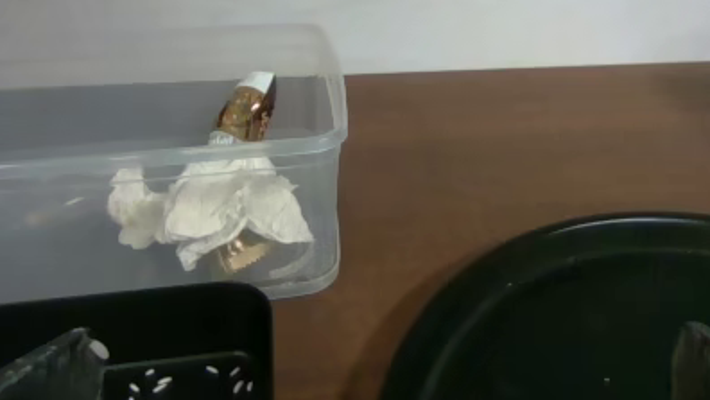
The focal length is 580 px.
Input: How far must you still advance to be level with the black tray at (528,384)? Give it in m. Format: JSON
Output: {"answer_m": 0.137}
Input: Which way should the end effector shift to line up with the black tray at (528,384), left or right? Format: JSON
Output: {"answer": "right"}
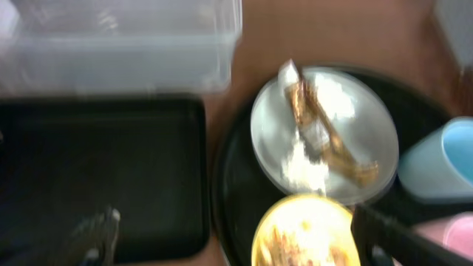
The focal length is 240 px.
Input: How far must you still advance to be level with the black tray at (97,154)? Give it in m. Format: JSON
Output: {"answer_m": 0.183}
Input: Which way should the end effector shift to line up with the black tray at (97,154), left or right? Format: JSON
Output: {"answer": "left"}
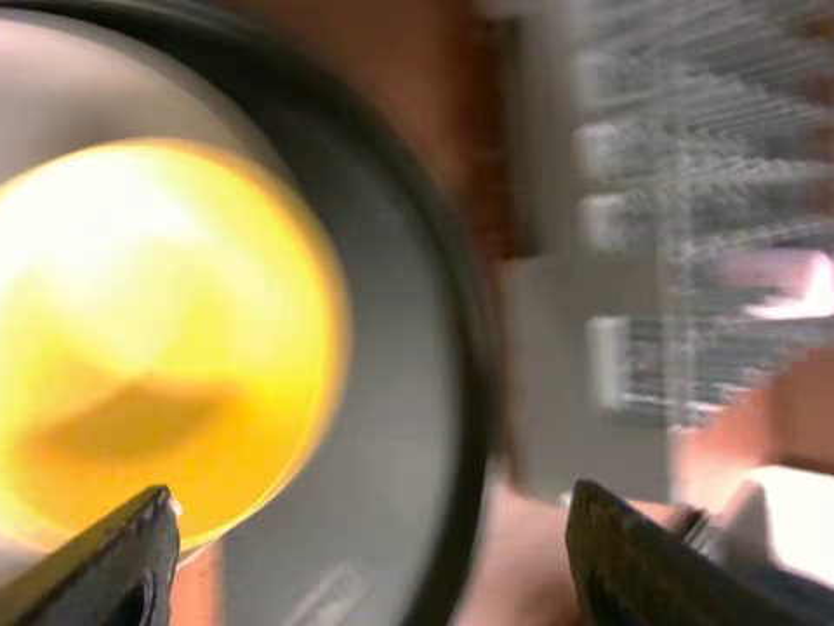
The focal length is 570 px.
Input: How far must you still advance to be level with the yellow bowl at (122,357)? Give it in m. Format: JSON
Output: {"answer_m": 0.104}
Input: Which way should the end effector shift to line up with the yellow bowl at (122,357), left or right? Format: JSON
Output: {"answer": "left"}
